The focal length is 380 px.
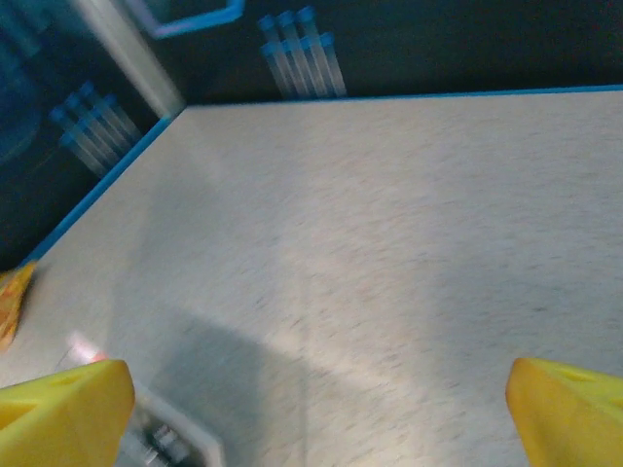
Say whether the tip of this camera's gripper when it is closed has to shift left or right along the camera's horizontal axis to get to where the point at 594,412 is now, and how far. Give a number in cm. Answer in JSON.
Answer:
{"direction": "right", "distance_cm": 4.8}

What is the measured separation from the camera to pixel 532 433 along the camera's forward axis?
84mm

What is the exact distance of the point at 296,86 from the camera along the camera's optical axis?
25.91 inches

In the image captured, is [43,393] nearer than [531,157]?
Yes

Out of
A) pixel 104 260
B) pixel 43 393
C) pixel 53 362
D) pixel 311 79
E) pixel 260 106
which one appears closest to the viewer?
pixel 43 393

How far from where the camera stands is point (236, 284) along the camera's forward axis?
1.411 ft

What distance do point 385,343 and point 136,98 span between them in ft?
2.449

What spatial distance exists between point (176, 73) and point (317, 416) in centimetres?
74.0

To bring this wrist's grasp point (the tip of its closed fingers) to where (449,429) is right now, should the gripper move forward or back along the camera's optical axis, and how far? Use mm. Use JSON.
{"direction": "forward", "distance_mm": 174}

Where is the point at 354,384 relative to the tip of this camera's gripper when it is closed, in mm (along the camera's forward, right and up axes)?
(218, 33, -86)

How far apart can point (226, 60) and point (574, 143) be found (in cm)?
57.0

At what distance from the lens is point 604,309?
27.9cm

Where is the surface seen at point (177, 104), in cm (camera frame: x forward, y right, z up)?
(84.4, -30.1, 29.6)

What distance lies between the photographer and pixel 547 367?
8.2cm

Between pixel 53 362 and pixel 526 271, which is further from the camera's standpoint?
pixel 53 362

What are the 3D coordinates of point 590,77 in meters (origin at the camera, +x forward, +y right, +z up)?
(0.440, 0.324, 0.187)

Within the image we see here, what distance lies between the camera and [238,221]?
1.648 ft

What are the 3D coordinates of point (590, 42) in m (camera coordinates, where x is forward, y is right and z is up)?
(0.414, 0.305, 0.214)

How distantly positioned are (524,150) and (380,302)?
0.230 m

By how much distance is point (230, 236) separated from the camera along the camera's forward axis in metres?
0.488

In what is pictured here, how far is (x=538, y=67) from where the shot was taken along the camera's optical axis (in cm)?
45.8

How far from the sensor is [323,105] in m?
0.614

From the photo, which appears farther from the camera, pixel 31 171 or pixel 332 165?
pixel 31 171

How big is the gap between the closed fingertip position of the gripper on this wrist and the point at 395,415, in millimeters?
224

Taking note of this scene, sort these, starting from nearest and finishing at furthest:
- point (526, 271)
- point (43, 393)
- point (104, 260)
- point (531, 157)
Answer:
point (43, 393) < point (526, 271) < point (531, 157) < point (104, 260)

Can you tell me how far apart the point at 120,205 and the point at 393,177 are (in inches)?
18.44

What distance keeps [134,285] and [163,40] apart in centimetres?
50.0
